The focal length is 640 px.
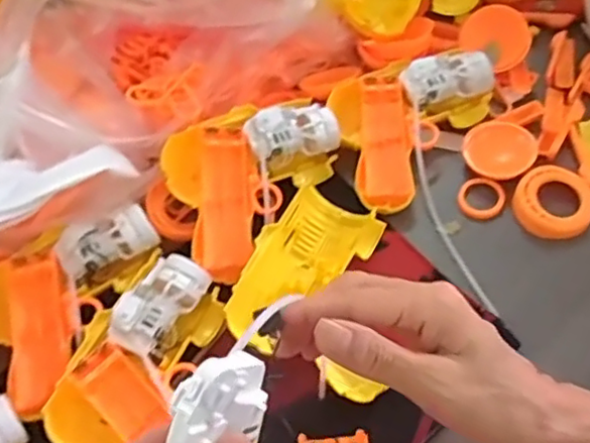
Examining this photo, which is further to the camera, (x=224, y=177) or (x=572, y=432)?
(x=224, y=177)

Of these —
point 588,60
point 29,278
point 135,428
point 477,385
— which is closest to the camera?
point 477,385

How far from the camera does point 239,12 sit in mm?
500

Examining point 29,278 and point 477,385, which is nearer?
point 477,385

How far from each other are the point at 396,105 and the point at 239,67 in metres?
0.138

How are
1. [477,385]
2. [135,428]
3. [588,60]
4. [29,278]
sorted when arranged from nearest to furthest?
[477,385] < [135,428] < [29,278] < [588,60]

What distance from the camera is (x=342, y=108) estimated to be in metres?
0.531

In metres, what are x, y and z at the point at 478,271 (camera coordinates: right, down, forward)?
(0.133, 0.036, 0.452)

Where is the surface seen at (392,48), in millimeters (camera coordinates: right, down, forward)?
(83, -144, 527)

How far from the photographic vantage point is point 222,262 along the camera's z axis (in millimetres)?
471

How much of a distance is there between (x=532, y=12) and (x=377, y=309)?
403 mm

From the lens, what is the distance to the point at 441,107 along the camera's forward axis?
20.16 inches

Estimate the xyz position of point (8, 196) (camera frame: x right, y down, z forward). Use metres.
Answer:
(-0.172, -0.016, 0.406)

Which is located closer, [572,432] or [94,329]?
[572,432]

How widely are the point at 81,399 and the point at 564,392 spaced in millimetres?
292

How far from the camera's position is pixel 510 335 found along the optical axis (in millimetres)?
420

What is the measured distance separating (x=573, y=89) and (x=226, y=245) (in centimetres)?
31.2

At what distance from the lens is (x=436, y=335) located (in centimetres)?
28.0

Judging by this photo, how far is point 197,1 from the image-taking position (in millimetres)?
495

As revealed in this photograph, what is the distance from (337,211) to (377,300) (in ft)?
0.683

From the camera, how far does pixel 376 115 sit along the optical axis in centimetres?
52.3

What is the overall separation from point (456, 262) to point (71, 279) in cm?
27.6

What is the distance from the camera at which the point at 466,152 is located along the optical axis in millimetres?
489
